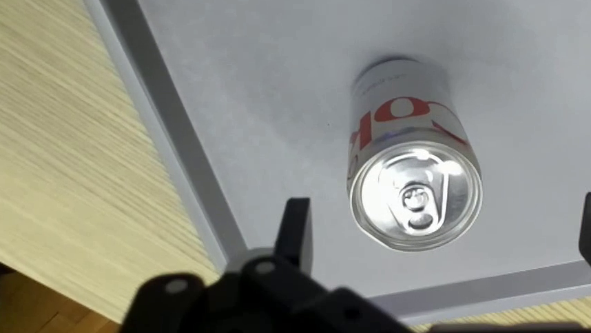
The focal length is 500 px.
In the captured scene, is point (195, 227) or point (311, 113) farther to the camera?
point (195, 227)

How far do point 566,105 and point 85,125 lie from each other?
0.29 metres

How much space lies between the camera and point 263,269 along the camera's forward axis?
0.11 m

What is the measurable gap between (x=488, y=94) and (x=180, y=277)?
0.23m

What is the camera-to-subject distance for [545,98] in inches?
10.96

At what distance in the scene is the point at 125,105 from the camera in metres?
0.31

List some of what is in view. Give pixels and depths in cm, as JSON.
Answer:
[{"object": "round metal lid", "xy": [417, 197], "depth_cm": 19.9}]

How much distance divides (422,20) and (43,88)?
0.23 metres

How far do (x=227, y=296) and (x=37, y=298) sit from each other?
1542 millimetres

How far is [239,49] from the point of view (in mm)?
286

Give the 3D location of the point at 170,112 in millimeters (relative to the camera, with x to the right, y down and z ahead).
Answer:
(-72, -31, 302)

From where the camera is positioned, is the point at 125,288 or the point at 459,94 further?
the point at 125,288

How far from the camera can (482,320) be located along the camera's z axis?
1.193 feet

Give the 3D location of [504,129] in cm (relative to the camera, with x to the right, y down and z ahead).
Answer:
(12.6, -2.2, 29.1)

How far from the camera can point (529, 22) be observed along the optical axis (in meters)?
0.26

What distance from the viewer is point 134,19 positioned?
0.28 m

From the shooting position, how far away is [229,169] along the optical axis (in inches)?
12.86
